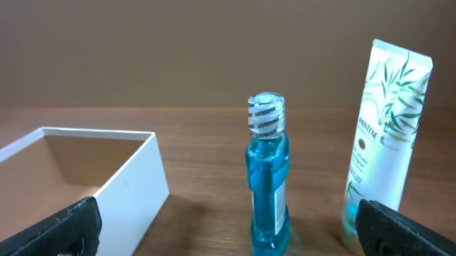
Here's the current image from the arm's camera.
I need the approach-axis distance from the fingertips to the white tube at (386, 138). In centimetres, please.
10.9cm
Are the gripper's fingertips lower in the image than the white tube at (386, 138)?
yes
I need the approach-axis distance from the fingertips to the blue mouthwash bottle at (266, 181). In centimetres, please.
10.8cm
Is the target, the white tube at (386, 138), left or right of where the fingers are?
right
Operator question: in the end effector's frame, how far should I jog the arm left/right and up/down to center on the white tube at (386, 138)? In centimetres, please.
11.7cm to the right, 3.2cm down
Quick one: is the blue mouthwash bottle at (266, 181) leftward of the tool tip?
no
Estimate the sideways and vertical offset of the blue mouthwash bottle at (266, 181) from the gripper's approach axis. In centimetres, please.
2.6cm to the right, 7.3cm down
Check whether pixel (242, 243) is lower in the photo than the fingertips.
yes
